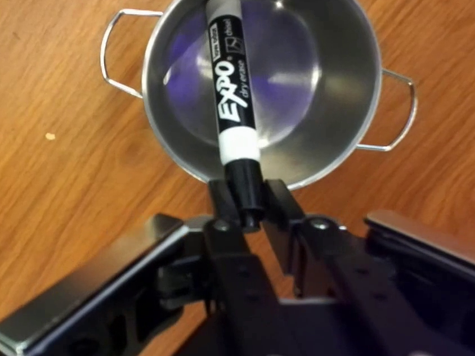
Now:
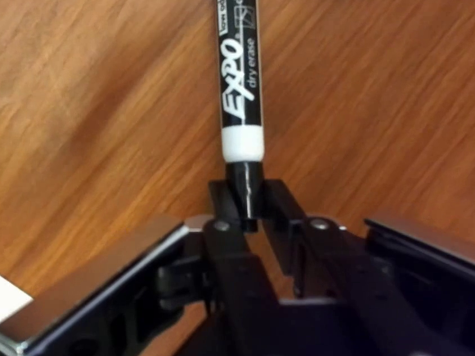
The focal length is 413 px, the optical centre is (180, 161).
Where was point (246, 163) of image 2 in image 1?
moved
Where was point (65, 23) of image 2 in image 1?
[20, 240]
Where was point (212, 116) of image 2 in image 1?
hidden
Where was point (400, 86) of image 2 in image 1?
hidden
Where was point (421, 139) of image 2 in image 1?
hidden
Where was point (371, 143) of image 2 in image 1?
hidden
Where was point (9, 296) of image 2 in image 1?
hidden
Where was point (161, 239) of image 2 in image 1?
on the gripper
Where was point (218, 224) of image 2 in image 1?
on the gripper
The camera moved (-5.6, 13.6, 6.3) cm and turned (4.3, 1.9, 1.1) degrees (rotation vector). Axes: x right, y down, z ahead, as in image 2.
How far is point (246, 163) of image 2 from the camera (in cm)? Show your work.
Same point in image 1: it moved, so can't triangulate
Depth ≈ 16.4 cm
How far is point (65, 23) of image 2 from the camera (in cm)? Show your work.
Same point in image 1: (20, 240)
Lens distortion: small
Corrected for the turn = (20, 240) rotated by (-4.3, -1.9, -1.1) degrees = (3, 277)
Shift in y = 277 − 23 = 254 px
Pixels from centre = 277 − 161 = 116 px
Depth = (focal length × move down − pixels from centre × move ahead) ÷ shift = (413 × 13.6 − 116 × 6.3) ÷ 254 = (5616.8 − 730.8) ÷ 254 = 4886 ÷ 254 = 19.2 cm
